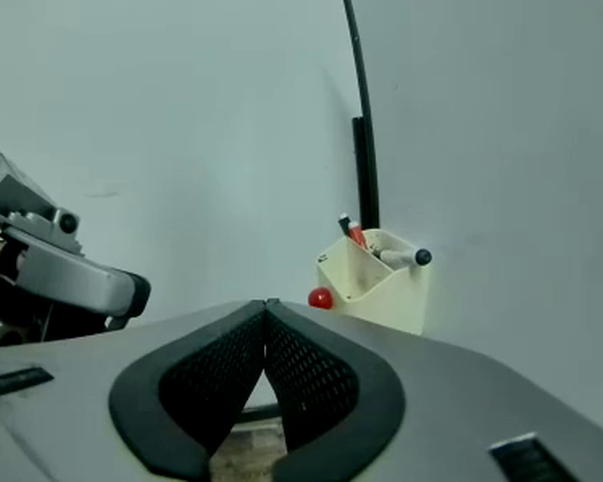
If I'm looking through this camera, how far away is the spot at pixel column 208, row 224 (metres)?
The depth is 0.726 m.
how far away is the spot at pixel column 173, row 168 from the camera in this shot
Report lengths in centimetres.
Looks like 64.7 cm.
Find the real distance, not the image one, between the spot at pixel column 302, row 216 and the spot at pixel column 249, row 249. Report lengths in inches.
Estimated: 7.9 in.
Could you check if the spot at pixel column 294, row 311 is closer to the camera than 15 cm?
yes
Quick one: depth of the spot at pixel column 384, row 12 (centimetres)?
The camera is 19.9 cm from the spot at pixel column 384, row 12.
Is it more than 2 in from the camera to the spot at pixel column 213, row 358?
yes
